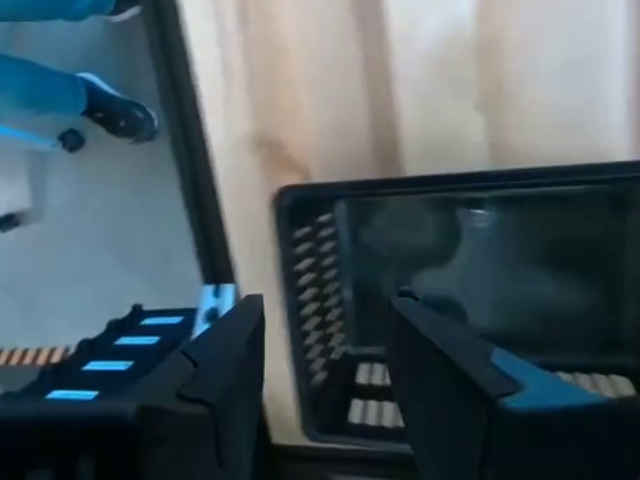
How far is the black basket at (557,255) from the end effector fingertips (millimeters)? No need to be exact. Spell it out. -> One hundred forty-three millimetres
